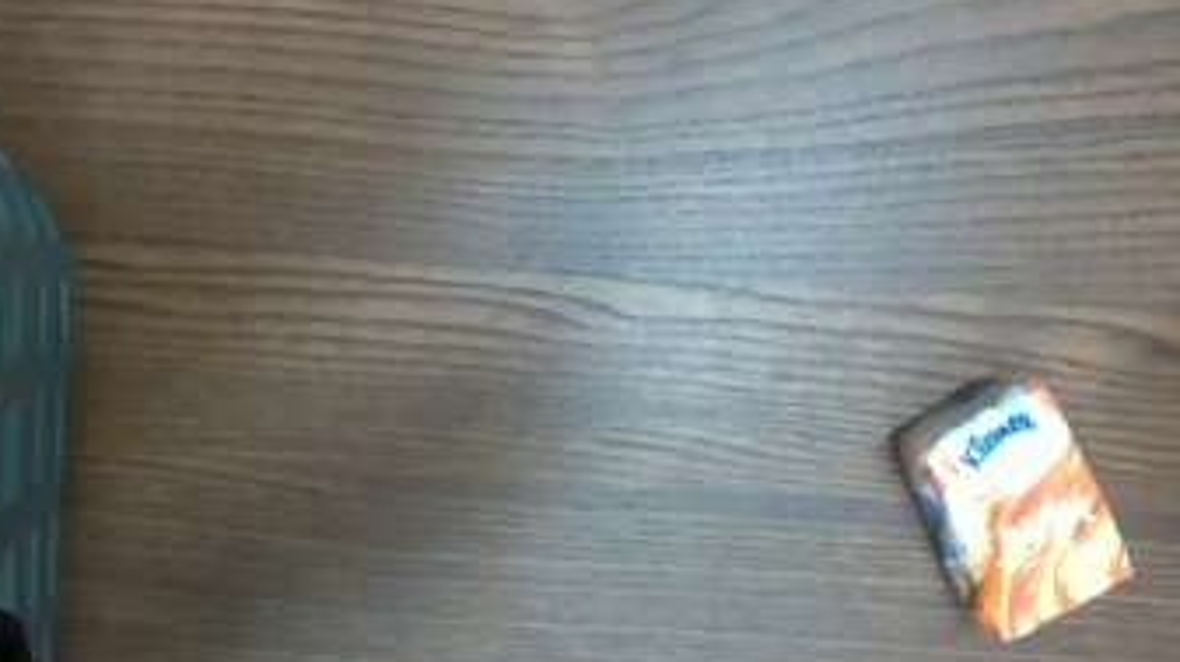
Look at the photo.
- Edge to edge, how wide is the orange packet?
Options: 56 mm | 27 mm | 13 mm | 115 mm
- 56 mm
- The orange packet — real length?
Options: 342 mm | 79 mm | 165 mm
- 79 mm
